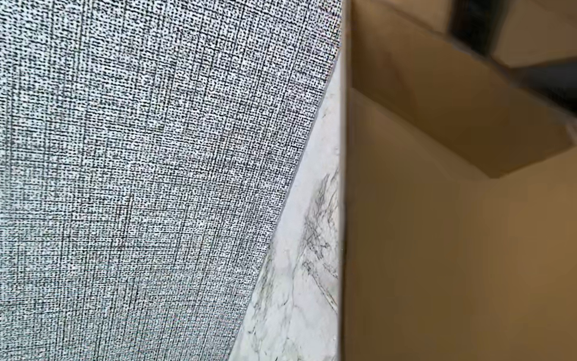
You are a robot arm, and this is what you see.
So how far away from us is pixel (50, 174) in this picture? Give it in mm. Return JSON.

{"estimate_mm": 465}

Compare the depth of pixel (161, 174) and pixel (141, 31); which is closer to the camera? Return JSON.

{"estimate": "pixel (141, 31)"}

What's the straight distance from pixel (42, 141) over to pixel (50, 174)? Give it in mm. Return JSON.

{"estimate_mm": 37}

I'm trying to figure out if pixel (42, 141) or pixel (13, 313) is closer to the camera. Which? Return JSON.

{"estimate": "pixel (42, 141)"}

